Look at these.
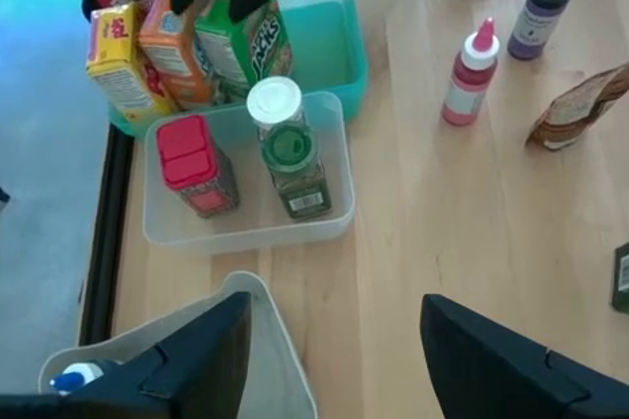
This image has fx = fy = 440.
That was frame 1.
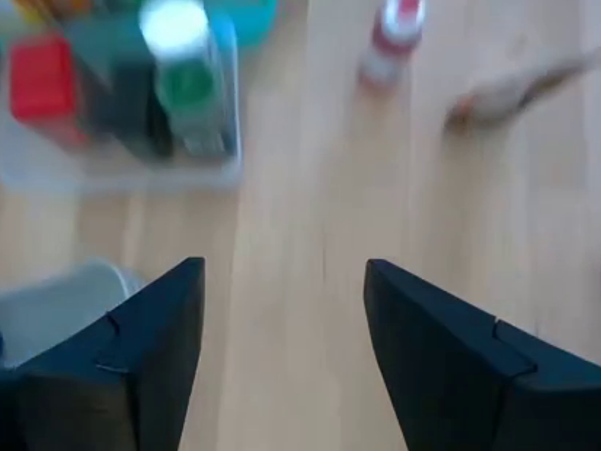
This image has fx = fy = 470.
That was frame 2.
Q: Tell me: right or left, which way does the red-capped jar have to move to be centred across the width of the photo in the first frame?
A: Right.
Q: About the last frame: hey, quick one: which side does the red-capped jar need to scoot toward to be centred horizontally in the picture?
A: Left.
